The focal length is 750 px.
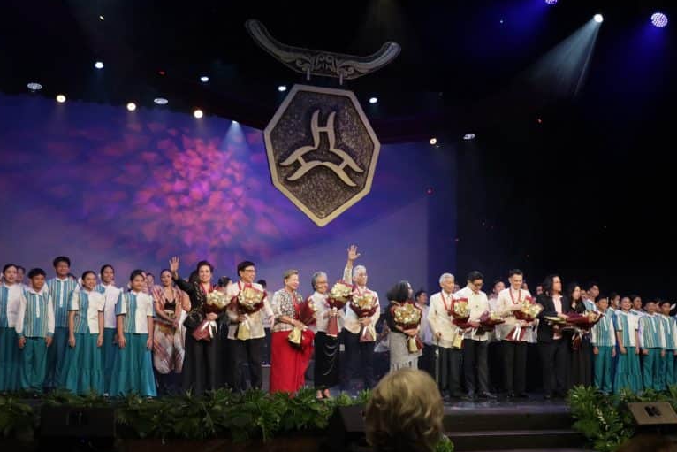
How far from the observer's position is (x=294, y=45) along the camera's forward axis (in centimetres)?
1151

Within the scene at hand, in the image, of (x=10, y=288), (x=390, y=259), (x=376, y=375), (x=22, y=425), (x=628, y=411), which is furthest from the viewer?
(x=390, y=259)

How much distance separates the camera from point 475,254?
1544cm

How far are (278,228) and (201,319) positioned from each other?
644 centimetres

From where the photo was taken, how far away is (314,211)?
10.00m

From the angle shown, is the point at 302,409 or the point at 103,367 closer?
the point at 302,409

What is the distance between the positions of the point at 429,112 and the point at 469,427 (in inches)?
306

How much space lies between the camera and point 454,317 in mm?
9035

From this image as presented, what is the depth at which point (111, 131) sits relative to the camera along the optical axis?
13207mm

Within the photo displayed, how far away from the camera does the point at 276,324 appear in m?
8.36

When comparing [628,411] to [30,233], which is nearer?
[628,411]

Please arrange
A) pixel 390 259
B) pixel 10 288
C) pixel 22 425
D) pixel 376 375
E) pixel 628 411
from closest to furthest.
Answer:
pixel 22 425
pixel 628 411
pixel 10 288
pixel 376 375
pixel 390 259

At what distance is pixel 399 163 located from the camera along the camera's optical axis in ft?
51.1

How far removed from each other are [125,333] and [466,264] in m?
8.21

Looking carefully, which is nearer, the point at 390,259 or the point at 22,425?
the point at 22,425

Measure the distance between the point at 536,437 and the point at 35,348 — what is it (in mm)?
5762

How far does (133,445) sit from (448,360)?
15.1 ft

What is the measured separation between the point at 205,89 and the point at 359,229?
16.3ft

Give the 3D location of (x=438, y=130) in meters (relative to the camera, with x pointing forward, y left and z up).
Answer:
(12.35, -1.65, 1.57)

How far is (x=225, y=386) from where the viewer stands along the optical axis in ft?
22.9

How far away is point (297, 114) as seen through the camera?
9920 mm

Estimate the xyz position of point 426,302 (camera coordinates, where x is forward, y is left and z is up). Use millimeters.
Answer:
(11626, -1346, -1175)

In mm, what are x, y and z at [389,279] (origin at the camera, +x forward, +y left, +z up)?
(15113, -1013, -1054)
